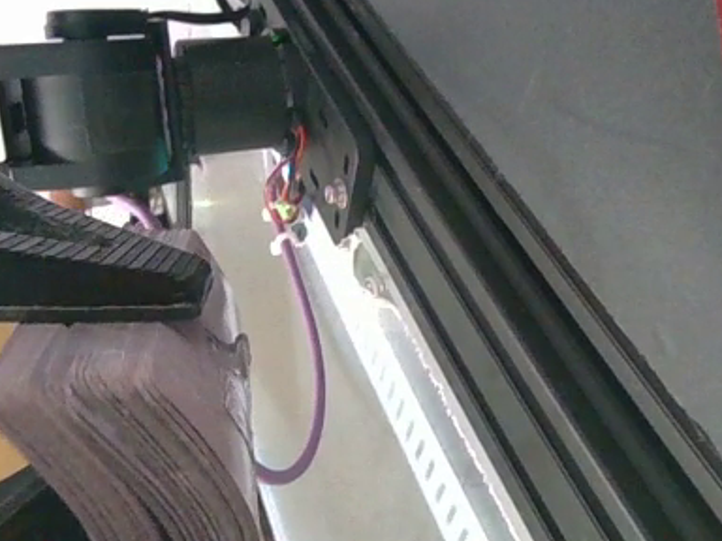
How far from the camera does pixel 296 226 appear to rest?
1.516 feet

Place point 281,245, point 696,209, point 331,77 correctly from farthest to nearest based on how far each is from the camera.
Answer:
point 281,245
point 331,77
point 696,209

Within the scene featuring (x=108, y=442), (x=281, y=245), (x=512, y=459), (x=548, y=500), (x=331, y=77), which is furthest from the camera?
(x=281, y=245)

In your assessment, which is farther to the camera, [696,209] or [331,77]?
[331,77]

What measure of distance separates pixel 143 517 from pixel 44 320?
0.03m

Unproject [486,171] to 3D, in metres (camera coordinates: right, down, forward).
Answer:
(0.045, -0.035, 0.259)

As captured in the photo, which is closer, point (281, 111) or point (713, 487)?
point (713, 487)

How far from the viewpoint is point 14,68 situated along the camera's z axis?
1.073ft

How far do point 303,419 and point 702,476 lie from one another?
0.37 meters

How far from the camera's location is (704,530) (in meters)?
0.19

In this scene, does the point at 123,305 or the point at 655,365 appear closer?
the point at 123,305

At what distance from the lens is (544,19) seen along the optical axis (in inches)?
8.26

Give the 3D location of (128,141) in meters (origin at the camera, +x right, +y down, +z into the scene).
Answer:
(-0.109, -0.061, 0.350)

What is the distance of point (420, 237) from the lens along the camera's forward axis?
1.017 ft

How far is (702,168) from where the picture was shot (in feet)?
0.54

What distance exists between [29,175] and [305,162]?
0.14m

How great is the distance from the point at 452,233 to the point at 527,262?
43 mm

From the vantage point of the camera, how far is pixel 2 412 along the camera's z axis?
0.08 metres

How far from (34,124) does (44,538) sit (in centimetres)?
30.1

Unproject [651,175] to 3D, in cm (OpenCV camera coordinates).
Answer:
(7.3, -2.4, 18.1)

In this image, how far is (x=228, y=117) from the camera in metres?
0.38

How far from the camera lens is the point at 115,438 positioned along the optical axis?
83 mm

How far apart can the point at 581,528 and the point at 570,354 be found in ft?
0.19
